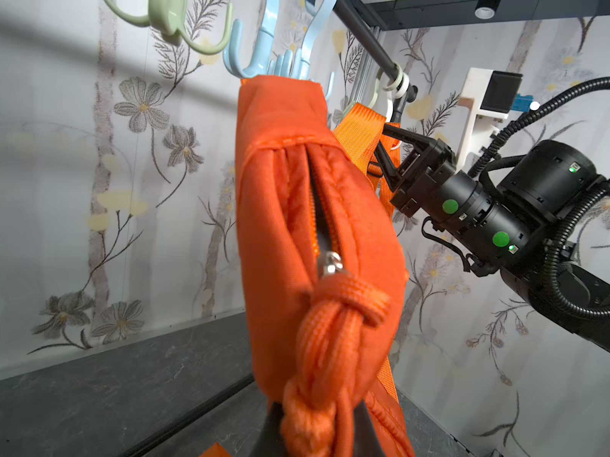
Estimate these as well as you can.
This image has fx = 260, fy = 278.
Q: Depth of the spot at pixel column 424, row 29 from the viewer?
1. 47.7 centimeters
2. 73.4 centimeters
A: 2.
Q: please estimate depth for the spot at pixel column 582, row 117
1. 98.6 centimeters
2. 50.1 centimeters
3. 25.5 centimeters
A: 2.
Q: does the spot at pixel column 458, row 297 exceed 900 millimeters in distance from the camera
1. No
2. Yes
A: 1.
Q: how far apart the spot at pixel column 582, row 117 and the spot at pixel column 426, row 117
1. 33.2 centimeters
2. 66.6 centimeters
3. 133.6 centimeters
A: 1.
